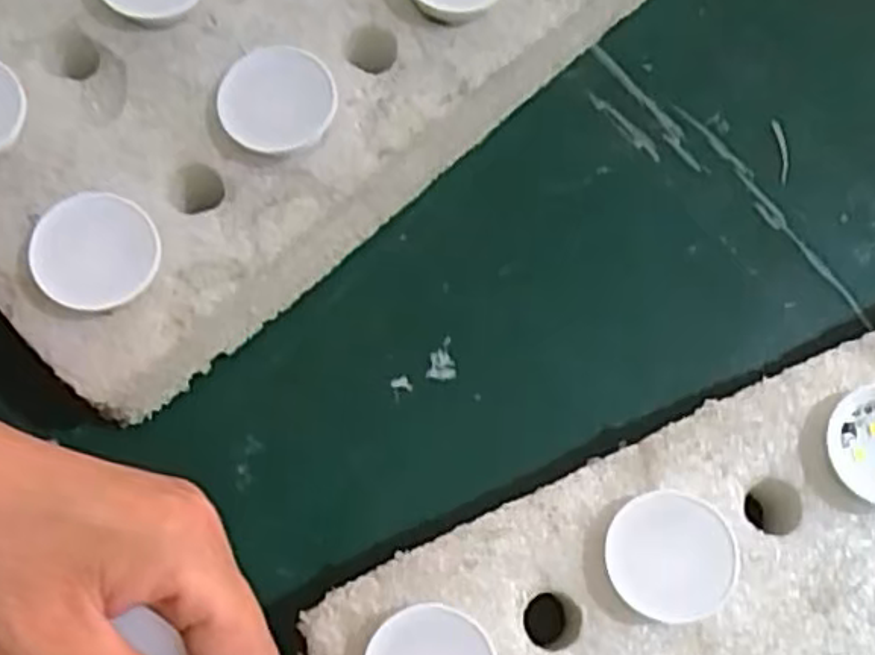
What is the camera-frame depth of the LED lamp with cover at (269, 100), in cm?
27.0
